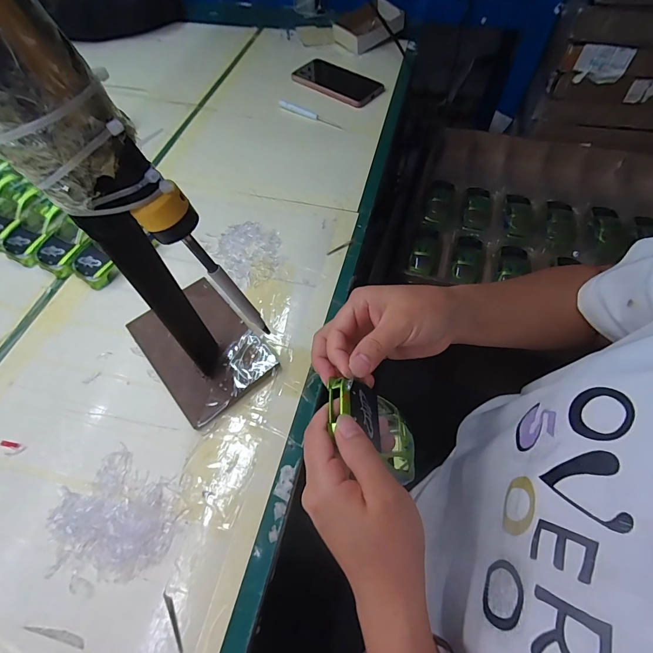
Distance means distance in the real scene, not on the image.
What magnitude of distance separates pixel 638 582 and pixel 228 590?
257 mm

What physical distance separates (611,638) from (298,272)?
375mm

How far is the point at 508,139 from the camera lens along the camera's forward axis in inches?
30.52

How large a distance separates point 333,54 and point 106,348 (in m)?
0.693

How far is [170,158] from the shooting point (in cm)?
54.3

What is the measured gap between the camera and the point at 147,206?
0.582ft

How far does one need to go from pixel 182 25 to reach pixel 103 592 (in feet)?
3.238

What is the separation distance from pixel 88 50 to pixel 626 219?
45.28 inches

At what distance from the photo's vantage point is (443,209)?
0.710 m

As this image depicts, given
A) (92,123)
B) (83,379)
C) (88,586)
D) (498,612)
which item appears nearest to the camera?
(92,123)

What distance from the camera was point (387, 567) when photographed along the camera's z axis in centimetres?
18.7

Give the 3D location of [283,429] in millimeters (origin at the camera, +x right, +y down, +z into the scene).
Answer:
(-41, 97, 335)

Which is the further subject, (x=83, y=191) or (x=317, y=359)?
(x=317, y=359)

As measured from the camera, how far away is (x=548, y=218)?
26.96 inches

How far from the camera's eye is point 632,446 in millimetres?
187

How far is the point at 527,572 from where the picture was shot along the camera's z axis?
0.194 m

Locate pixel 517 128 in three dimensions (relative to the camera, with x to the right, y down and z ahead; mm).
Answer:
(482, -500, 899)

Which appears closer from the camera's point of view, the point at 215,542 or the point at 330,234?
the point at 215,542

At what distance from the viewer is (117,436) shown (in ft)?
1.101

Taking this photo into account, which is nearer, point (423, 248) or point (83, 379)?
point (83, 379)

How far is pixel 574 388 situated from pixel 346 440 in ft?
0.493

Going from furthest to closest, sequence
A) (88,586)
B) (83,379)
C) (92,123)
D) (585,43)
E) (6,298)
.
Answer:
(585,43) > (6,298) > (83,379) > (88,586) > (92,123)

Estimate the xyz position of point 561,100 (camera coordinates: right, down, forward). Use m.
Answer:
(0.484, -0.465, 0.731)
